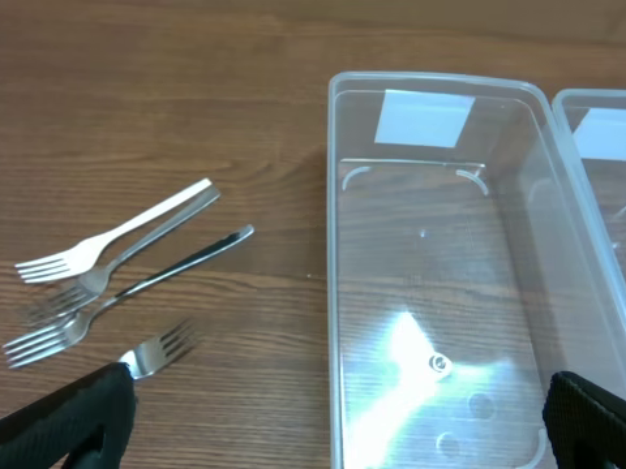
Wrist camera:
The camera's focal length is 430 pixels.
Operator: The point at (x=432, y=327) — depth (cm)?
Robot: approximately 34.1 cm
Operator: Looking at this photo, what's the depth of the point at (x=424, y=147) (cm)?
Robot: approximately 41.3 cm
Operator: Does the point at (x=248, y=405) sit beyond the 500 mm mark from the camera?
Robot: no
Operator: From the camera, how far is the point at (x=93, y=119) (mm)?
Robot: approximately 448 mm
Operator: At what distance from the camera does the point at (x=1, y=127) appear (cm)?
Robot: approximately 44.0 cm
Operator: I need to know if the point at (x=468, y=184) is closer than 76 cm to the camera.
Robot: yes
